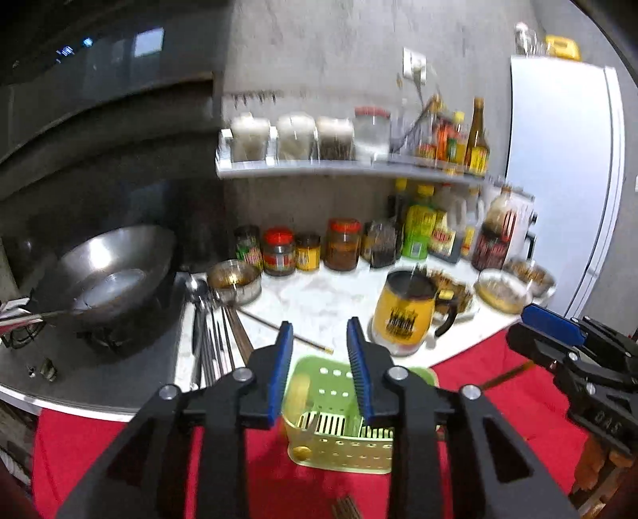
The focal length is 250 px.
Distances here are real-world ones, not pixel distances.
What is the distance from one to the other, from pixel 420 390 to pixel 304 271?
59.7 centimetres

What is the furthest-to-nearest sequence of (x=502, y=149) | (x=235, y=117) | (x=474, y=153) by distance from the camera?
(x=502, y=149), (x=474, y=153), (x=235, y=117)

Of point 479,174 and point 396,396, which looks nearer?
point 396,396

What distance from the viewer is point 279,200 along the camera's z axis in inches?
23.64

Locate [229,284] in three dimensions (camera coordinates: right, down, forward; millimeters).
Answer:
(-201, 34, 527)

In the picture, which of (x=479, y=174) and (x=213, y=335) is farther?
(x=479, y=174)

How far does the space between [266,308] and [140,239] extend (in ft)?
1.12

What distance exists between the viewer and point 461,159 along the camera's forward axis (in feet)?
1.87

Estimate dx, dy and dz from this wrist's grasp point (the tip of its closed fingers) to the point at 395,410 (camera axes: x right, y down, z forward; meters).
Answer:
(0.024, 0.008, -0.067)

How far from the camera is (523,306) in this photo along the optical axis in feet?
1.53

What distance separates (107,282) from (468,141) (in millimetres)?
1049

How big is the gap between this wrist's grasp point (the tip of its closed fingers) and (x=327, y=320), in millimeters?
366

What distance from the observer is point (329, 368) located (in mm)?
242

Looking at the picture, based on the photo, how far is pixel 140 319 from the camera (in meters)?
0.40

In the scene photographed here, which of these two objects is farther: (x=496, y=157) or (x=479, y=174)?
(x=496, y=157)

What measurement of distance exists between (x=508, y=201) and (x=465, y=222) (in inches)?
6.64

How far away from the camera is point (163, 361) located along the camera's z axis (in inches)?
13.41

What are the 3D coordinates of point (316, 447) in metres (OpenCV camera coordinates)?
(-0.002, 0.171, 0.190)

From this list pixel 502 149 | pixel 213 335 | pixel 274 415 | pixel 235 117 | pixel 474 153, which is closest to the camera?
pixel 274 415

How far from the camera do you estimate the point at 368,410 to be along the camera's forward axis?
65mm

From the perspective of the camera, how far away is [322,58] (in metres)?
0.44

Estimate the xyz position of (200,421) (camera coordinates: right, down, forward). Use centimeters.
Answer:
(-3.7, 4.8, 6.0)

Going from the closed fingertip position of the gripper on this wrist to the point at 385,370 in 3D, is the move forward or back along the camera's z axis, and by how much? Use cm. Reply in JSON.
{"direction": "back", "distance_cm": 5.0}

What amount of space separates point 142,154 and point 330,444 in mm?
641

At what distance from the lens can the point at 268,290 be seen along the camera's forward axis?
1.886ft

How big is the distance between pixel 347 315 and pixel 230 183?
1.342 ft

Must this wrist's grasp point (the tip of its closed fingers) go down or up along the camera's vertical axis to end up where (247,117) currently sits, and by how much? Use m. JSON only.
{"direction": "up", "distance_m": 0.328}
